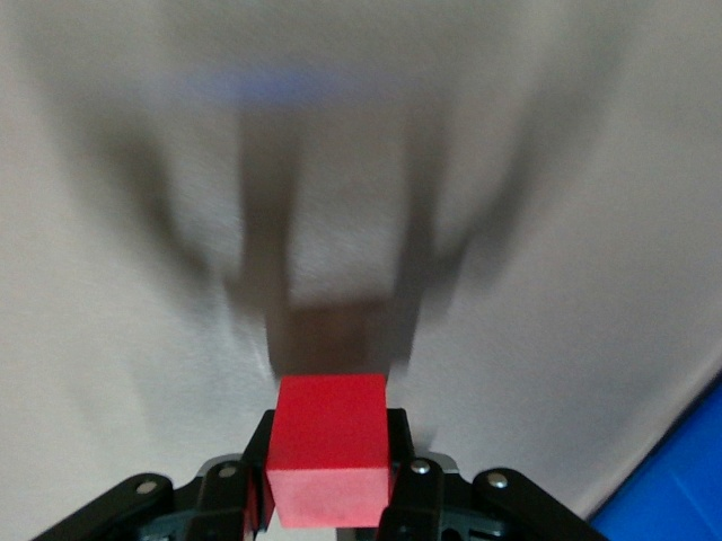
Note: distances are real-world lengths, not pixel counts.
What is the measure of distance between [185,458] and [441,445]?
0.406 ft

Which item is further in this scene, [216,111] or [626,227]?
[626,227]

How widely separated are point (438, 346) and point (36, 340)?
148 millimetres

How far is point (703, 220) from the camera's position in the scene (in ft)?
0.511

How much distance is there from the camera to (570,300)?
6.75 inches

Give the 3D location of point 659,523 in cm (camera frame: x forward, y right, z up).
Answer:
(23.4, 15.9, -13.6)

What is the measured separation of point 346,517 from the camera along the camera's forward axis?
5.14 inches

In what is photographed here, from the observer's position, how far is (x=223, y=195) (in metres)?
0.130

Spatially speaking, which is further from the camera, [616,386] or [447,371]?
[616,386]

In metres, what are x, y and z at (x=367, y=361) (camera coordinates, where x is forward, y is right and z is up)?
(0.178, 0.001, -0.036)

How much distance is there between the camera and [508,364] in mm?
190

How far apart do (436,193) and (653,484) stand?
223 millimetres

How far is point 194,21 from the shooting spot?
0.338 ft

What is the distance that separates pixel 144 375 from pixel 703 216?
216 millimetres

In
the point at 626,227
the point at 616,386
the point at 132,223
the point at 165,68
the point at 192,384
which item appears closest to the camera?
the point at 165,68

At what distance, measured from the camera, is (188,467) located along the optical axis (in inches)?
8.13

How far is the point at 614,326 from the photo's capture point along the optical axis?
7.21 inches

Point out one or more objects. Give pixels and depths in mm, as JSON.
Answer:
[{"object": "red cube", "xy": [331, 449], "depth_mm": 124}]
